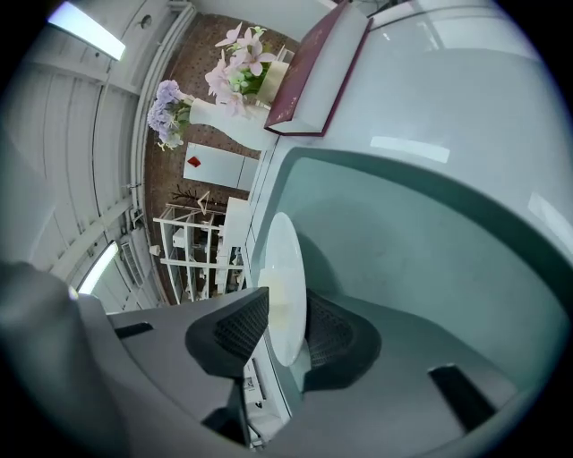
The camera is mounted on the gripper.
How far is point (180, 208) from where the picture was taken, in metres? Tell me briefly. About 2.36 metres.
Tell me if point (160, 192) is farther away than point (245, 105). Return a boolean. True
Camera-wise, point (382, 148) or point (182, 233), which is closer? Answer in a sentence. Point (382, 148) sits closer.
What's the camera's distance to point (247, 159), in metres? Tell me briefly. About 1.83 metres from the camera.
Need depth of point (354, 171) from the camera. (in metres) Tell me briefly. Around 0.10 metres.
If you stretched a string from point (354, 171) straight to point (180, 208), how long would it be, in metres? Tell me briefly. Somewhere around 3.16 metres.
